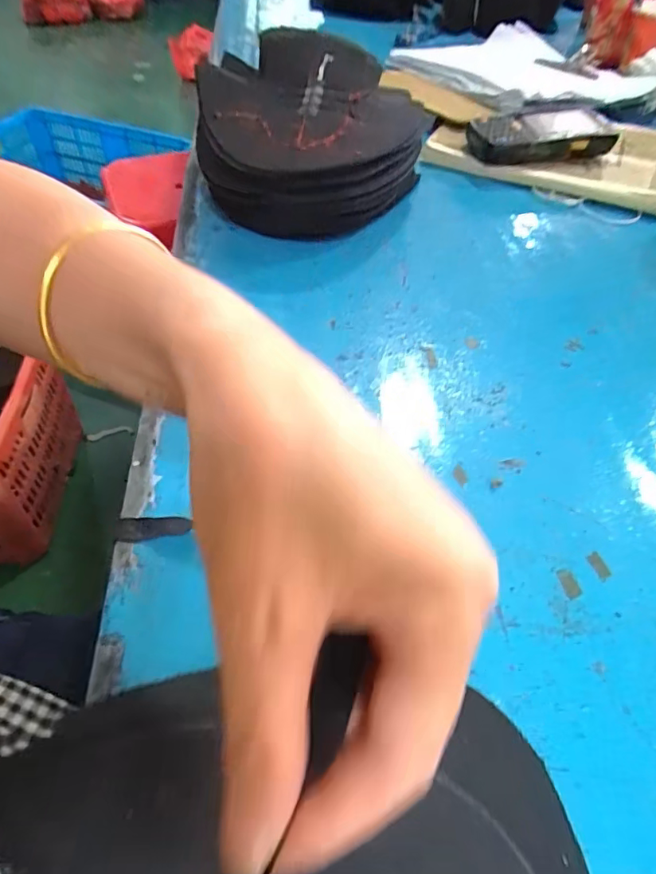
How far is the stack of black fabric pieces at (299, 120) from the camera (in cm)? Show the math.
Edges: (196, 125), (431, 125)
Real size ≈ 20.8 cm
Size in the image = 431 - 196 = 235 px
Focal length ≈ 500 px
Depth = focal length * real size / size in the image = 500 * 20.8 / 235 = 44.3 cm
